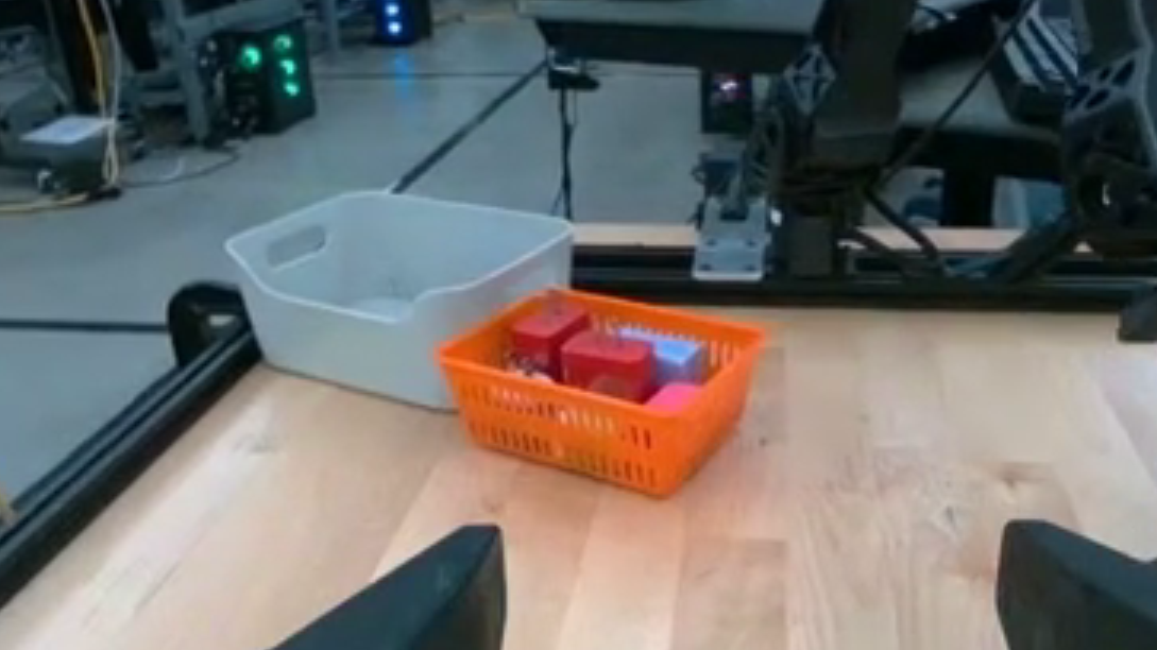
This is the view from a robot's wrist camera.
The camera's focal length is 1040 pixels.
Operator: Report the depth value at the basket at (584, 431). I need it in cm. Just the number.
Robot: 52.2
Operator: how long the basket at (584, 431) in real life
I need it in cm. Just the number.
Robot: 15.7
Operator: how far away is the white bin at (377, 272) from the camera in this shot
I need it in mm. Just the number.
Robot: 762
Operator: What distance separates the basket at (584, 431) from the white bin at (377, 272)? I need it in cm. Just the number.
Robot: 31.2
